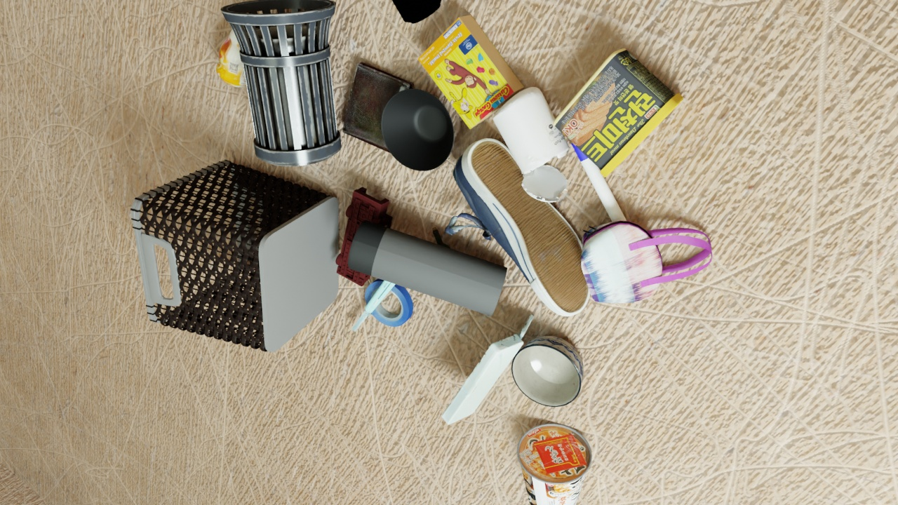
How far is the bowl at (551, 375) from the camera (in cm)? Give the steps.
Opposite edges: (511, 371), (583, 371)
Physical size across the line of sight ≈ 11.6 cm
Size in pixels = 583 − 511 = 72 px
Focal length ≈ 640 px
Distance from the camera = focal length × physical size ÷ size in pixels = 640 × 11.6 ÷ 72 = 103.1 cm
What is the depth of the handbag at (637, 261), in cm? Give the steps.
Opposite edges: (580, 261), (711, 261)
Physical size across the line of sight ≈ 18.2 cm
Size in pixels = 711 − 580 = 131 px
Distance from the camera = focal length × physical size ÷ size in pixels = 640 × 18.2 ÷ 131 = 88.9 cm
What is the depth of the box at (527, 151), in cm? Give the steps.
Opposite edges: (514, 95), (560, 199)
Physical size across the line of sight ≈ 16.0 cm
Size in pixels = √((560 − 514)² + (199 − 95)²) = 114 px
Distance from the camera = focal length × physical size ÷ size in pixels = 640 × 16.0 ÷ 114 = 89.8 cm
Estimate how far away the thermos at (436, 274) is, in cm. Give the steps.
Opposite edges: (351, 242), (501, 292)
Physical size across the line of sight ≈ 25.1 cm
Size in pixels = √((501 − 351)² + (292 − 242)²) = 158 px
Distance from the camera = focal length × physical size ÷ size in pixels = 640 × 25.1 ÷ 158 = 101.7 cm
